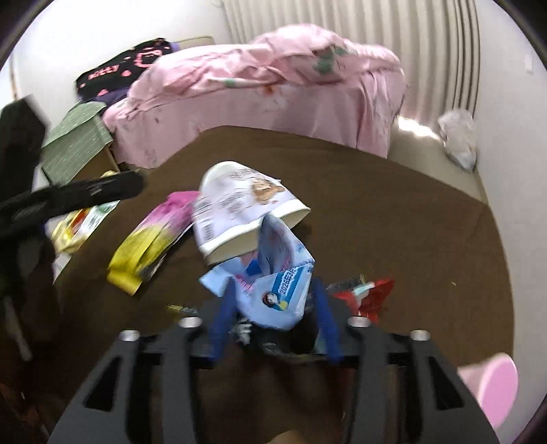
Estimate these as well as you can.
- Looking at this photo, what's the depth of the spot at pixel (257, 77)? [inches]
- About 14.5in.
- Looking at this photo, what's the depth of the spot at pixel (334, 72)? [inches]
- About 10.7in.
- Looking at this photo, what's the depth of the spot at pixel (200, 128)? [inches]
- About 22.8in.
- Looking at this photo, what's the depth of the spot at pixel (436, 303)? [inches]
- About 5.4in.
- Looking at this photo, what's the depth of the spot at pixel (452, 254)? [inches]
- About 6.5in.
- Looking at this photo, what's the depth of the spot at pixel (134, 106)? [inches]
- About 29.3in.
